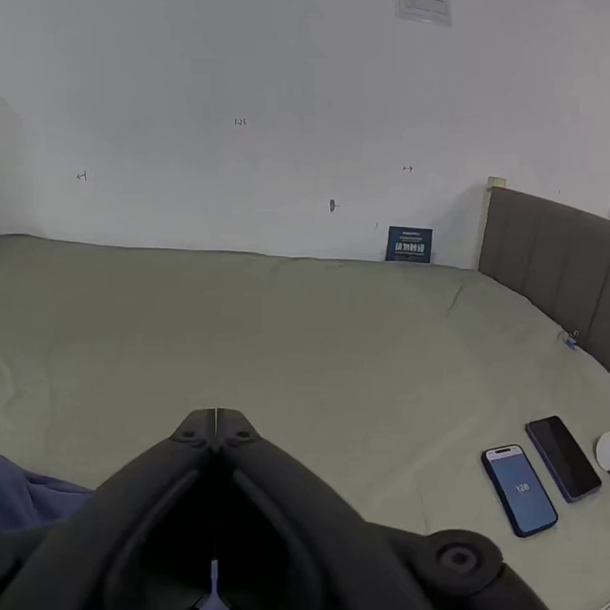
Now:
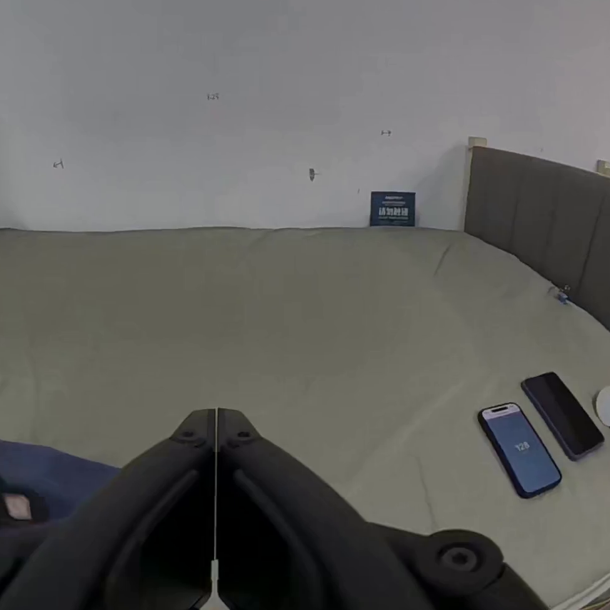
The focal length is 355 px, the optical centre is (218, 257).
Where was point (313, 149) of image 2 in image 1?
[335, 181]
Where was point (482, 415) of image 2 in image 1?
[486, 455]
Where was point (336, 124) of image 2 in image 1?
[359, 157]
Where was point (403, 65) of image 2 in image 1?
[428, 102]
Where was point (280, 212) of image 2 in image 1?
[298, 241]
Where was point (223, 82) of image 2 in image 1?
[251, 109]
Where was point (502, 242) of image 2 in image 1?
[514, 284]
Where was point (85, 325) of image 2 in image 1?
[101, 341]
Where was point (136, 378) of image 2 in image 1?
[151, 398]
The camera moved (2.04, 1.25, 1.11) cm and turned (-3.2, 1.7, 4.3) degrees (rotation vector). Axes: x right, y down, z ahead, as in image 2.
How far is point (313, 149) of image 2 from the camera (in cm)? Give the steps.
Same point in image 1: (335, 181)
Lens distortion: small
Without the rotation = (335, 181) rotated by (3.2, -1.7, -4.3) degrees = (318, 153)
Disparity in x = 318 - 313 = 5 px, too small to triangulate
Depth by eye ~ 118.1 cm
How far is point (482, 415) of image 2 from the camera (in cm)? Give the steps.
Same point in image 1: (486, 455)
Lens distortion: too large to triangulate
Depth by eye ~ 36.4 cm
